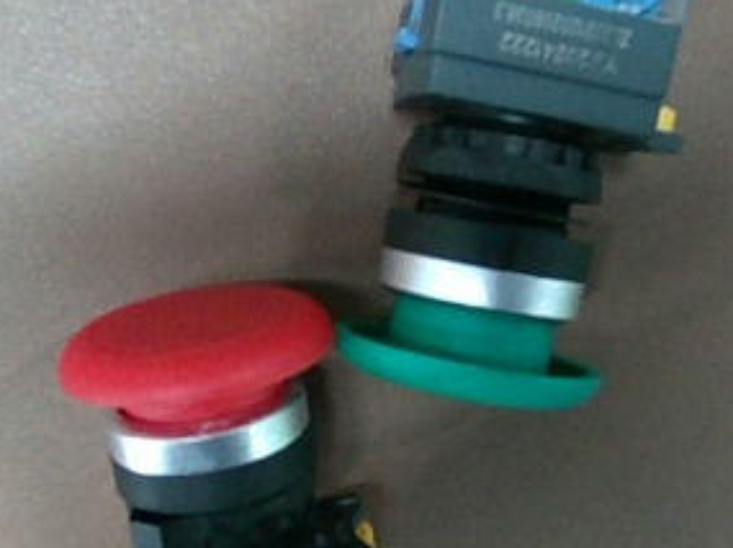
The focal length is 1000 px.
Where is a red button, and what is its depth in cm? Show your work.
Pixel: (199, 358)
Endpoints: (60, 379), (332, 338)
Size in the image = sqrt((332 - 60)^2 + (379 - 338)^2) = 275 px
Physical size ≈ 3.8 cm
Distance from the camera = focal length * physical size / size in the image = 1000 * 3.8 / 275 = 13.8 cm
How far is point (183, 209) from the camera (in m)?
0.156
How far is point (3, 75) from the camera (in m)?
0.150
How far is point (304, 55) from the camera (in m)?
0.153
